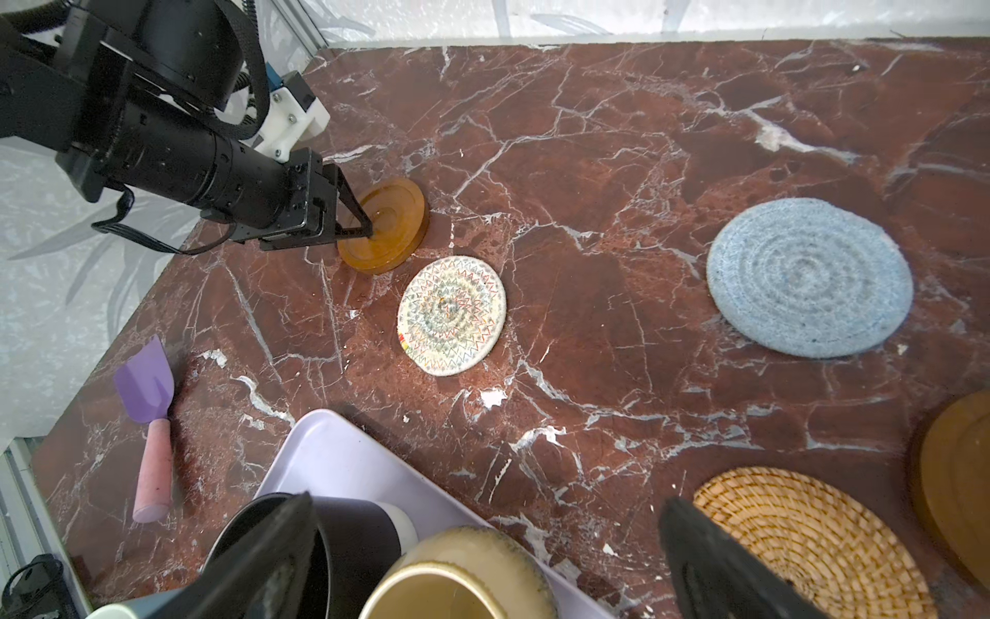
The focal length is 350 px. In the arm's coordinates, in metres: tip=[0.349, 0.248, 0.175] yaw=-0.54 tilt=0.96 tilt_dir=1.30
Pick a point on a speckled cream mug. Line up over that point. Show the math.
Speckled cream mug: at (469, 574)
Spot straight below the gripper: (564, 498)
Error right in the picture ~ -0.033 m
Error up in the picture ~ -0.027 m
Picture right, in the arm's axes = (cos(yaw), sin(yaw)) = (cos(-0.54), sin(-0.54)) = (0.858, -0.514)
Picture up, in the arm's axes = (-sin(yaw), cos(yaw)) = (0.514, 0.858)
Move = error right * picture right + error up * picture up = -0.033 * (0.858, -0.514) + (-0.027) * (0.514, 0.858) = (-0.042, -0.006) m
Target = tip + move = (0.349, 0.248) + (-0.042, -0.006) = (0.307, 0.242) m
Length of the move = sqrt((-0.042)**2 + (-0.006)**2) = 0.042 m
Lined up to begin with (within 0.02 m)? 0.042 >= 0.02, so no
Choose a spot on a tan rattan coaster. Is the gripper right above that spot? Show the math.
Tan rattan coaster: at (823, 542)
Spot straight below the gripper: (564, 498)
Error right in the picture ~ 0.133 m
Error up in the picture ~ -0.019 m
Picture right, in the arm's axes = (cos(yaw), sin(yaw)) = (cos(-0.54), sin(-0.54)) = (0.858, -0.514)
Picture up, in the arm's axes = (-sin(yaw), cos(yaw)) = (0.514, 0.858)
Move = error right * picture right + error up * picture up = 0.133 * (0.858, -0.514) + (-0.019) * (0.514, 0.858) = (0.104, -0.085) m
Target = tip + move = (0.349, 0.248) + (0.104, -0.085) = (0.453, 0.163) m
Length of the move = sqrt(0.104**2 + (-0.085)**2) = 0.134 m
Lined up (within 0.02 m)? 0.134 >= 0.02, so no
